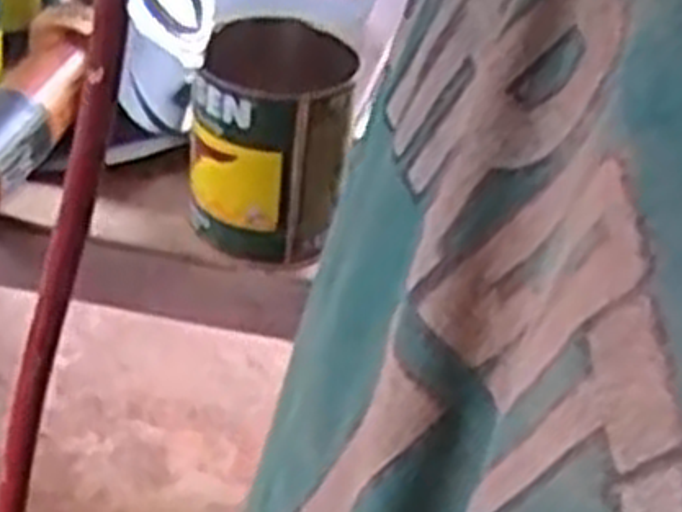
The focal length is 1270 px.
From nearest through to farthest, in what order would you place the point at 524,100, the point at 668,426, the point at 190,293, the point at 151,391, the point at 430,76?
the point at 668,426
the point at 524,100
the point at 430,76
the point at 190,293
the point at 151,391

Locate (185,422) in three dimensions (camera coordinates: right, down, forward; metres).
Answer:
(-0.222, 0.238, 1.802)

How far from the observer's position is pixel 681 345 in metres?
0.206

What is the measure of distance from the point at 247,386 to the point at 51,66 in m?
1.014

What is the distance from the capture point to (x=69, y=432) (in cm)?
179.7

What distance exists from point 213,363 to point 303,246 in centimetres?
105.8

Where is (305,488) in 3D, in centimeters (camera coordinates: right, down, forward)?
(-1.0, 6.5, 35.3)

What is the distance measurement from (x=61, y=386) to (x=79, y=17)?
1003 millimetres

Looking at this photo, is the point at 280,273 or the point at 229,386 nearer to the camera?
the point at 280,273

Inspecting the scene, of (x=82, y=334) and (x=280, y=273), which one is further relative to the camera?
(x=82, y=334)

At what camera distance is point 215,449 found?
1.784 metres

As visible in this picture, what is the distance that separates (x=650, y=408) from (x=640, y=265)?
24 millimetres

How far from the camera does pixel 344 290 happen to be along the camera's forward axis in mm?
348

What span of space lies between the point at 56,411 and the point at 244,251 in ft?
3.488

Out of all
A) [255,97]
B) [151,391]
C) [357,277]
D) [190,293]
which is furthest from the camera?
[151,391]

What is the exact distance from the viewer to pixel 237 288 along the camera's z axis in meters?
0.854

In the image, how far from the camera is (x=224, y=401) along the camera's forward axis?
6.043 ft

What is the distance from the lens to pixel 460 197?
10.85 inches

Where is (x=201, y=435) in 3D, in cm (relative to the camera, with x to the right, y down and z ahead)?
(-19.7, 25.5, 178.7)

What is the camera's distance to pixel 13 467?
1.491ft

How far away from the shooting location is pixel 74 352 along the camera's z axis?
1.918m

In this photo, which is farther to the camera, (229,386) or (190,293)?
(229,386)
